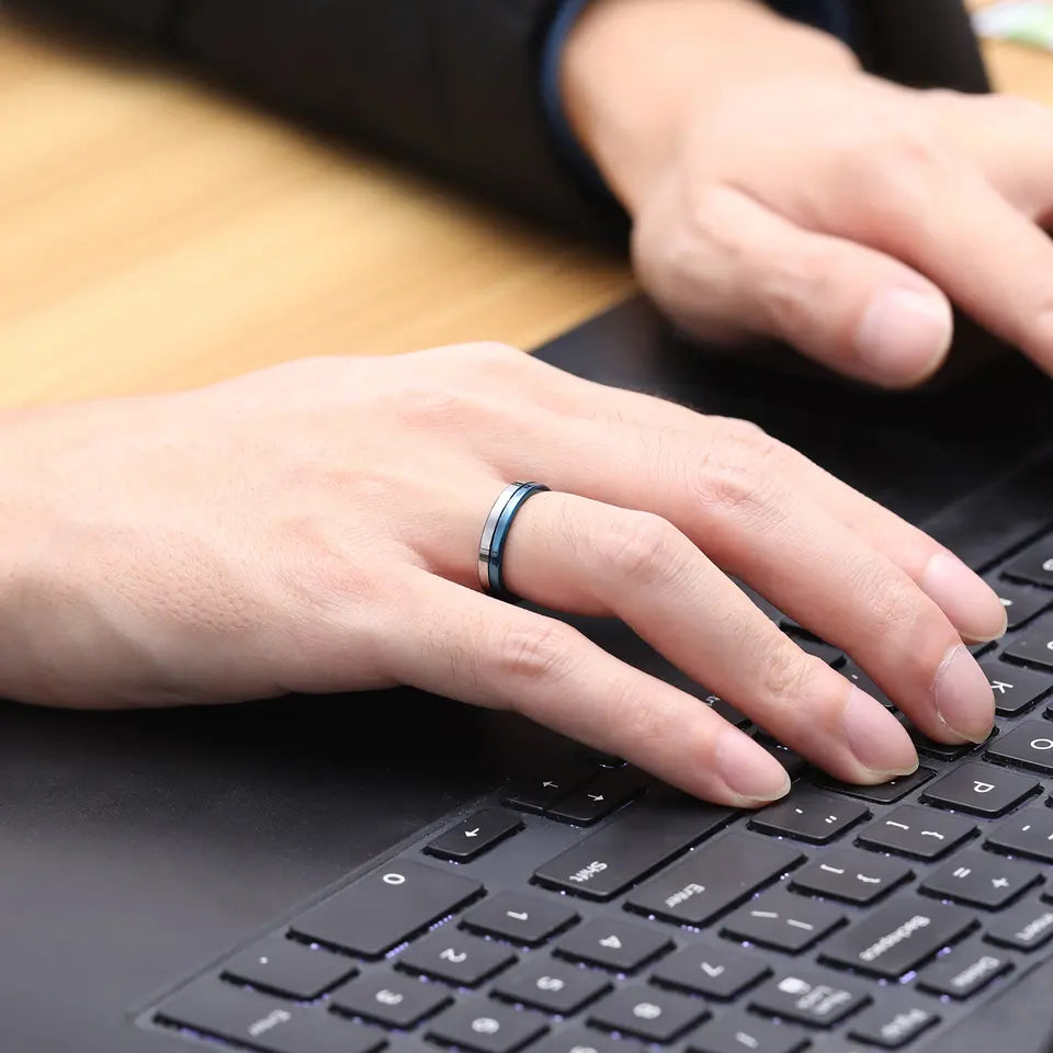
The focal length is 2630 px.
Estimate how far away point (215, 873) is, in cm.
43.9
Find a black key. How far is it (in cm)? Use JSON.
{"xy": [631, 847], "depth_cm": 43.5}
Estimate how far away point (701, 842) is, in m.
0.436
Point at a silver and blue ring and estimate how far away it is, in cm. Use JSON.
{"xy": [500, 535], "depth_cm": 47.7}
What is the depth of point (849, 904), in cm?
41.7
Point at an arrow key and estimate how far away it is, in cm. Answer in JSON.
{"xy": [475, 835], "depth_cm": 44.0}
